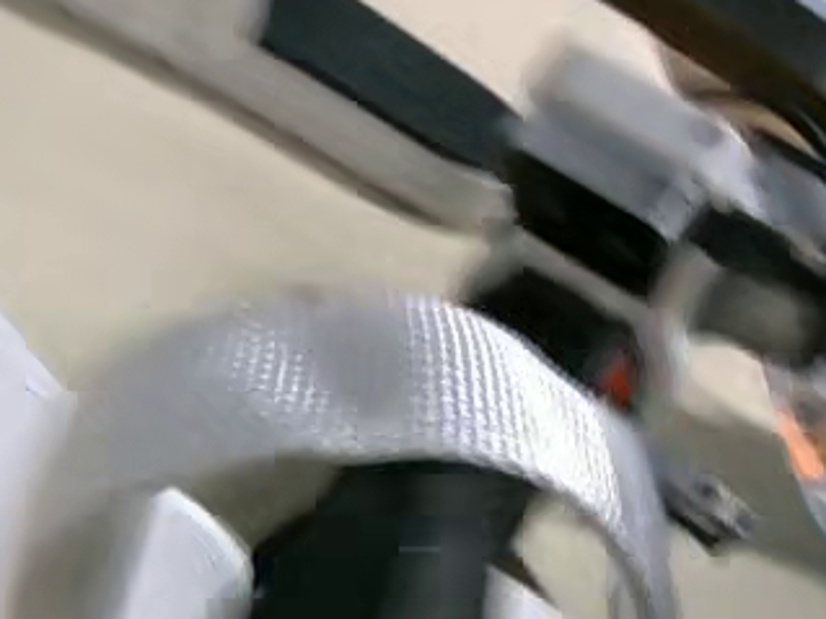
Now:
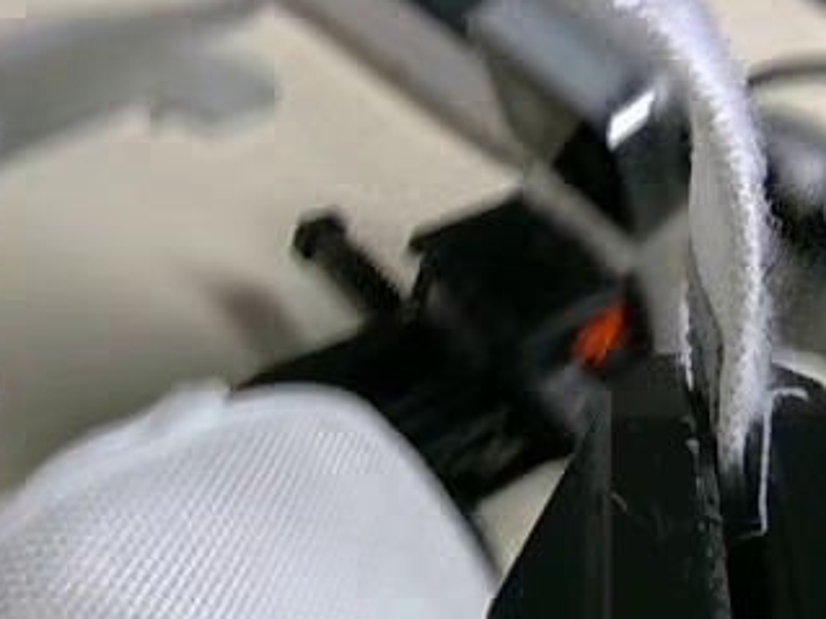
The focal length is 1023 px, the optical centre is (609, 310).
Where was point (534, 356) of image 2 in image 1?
hidden
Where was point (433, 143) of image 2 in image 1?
[352, 206]
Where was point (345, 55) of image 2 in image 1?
[248, 128]
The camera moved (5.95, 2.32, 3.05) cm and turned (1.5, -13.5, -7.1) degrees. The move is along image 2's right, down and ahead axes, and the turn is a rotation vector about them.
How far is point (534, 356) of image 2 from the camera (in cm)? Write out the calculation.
In image 1: hidden, so can't triangulate
Depth by eye ≈ 19.3 cm
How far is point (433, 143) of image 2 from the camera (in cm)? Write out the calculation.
In image 1: (352, 206)
Lens distortion: small
With the camera's turn undone = (352, 206) rotated by (-1.5, 13.5, 7.1) degrees = (611, 220)
Shift in x = 611 - 433 = 178 px
Pixels from centre = 611 - 609 = 2 px
Depth = (focal length * move right - pixels from centre * move ahead) / shift = (1023 * 5.95 - 2 * 3.05) / 178 = (6086.85 - 6.1) / 178 = 6080.75 / 178 = 34.2 cm
